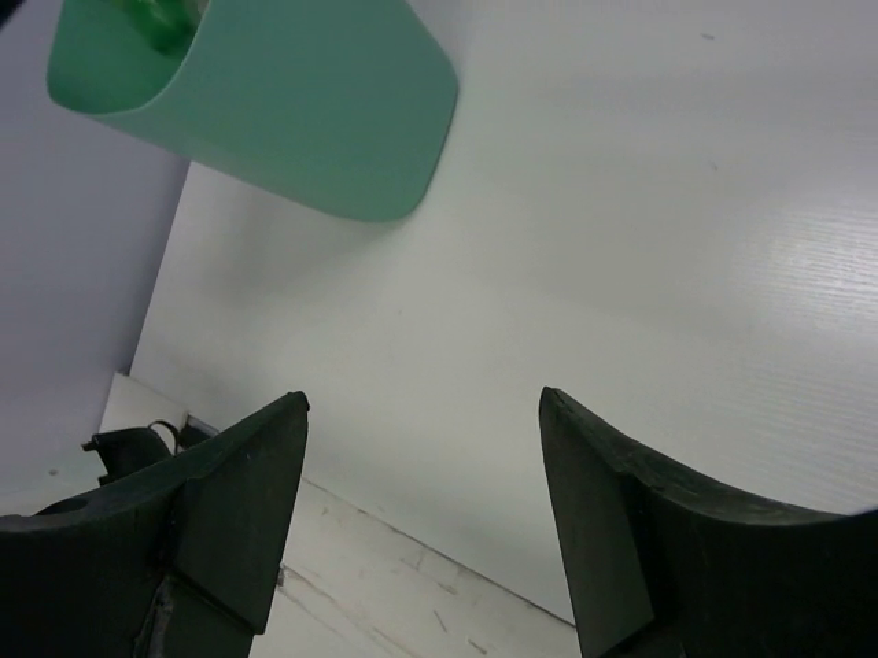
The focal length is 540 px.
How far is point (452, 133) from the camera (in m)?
0.52
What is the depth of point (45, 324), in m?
0.68
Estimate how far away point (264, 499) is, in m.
0.11
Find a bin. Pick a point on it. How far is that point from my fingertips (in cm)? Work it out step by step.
Where the fingertips would meet: pixel (422, 403), depth ≈ 14.9 cm
Bin: pixel (316, 96), depth ≈ 36.9 cm
Forward = object depth - fingertip depth = 36.9 - 14.9 = 22.0 cm
Right of the fingertips ≈ -8.1 cm
Down from the fingertips ≈ -18.1 cm
Distance = sqrt(forward^2 + right^2 + down^2) = sqrt(22.0^2 + (-8.1)^2 + (-18.1)^2) = 29.6 cm
